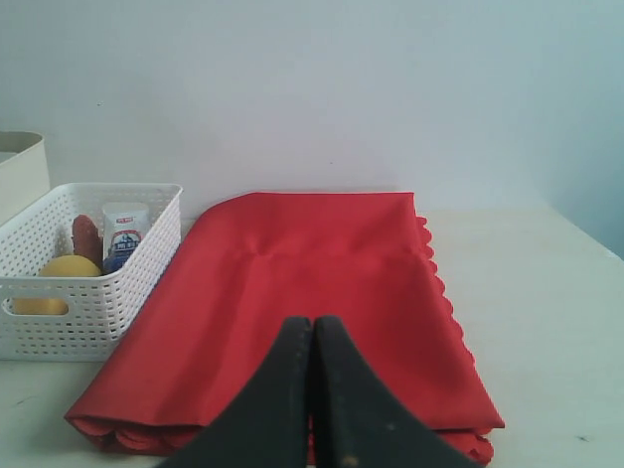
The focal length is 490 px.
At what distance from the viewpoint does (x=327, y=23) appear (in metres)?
0.582

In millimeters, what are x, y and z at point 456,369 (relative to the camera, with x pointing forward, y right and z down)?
(384, 111, 104)

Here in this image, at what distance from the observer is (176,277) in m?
0.509

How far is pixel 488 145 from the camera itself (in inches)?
26.48

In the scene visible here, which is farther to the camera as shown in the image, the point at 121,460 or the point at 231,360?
the point at 231,360

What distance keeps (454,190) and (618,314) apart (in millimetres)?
270

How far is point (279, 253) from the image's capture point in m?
0.583

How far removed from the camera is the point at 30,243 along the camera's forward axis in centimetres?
50.0

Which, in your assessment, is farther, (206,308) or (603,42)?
(603,42)

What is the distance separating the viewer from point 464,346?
41.3 centimetres

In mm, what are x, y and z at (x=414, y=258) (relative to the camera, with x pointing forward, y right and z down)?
(552, 115, 28)

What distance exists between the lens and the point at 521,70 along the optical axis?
2.044 feet

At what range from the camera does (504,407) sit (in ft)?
1.265

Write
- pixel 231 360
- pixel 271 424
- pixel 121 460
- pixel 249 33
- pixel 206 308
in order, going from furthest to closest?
pixel 249 33, pixel 206 308, pixel 231 360, pixel 121 460, pixel 271 424

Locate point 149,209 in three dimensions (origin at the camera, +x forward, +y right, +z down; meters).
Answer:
(0.580, -0.192, -0.030)

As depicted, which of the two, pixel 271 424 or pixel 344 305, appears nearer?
pixel 271 424

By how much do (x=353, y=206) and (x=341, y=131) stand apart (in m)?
0.103

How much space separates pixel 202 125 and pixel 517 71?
0.410 meters

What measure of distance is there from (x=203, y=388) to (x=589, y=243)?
51.5 centimetres

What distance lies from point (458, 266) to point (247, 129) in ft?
1.041

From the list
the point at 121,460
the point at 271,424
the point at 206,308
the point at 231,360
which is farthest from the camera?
the point at 206,308

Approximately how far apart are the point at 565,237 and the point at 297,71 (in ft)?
1.344

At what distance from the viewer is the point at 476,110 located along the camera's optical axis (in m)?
0.646
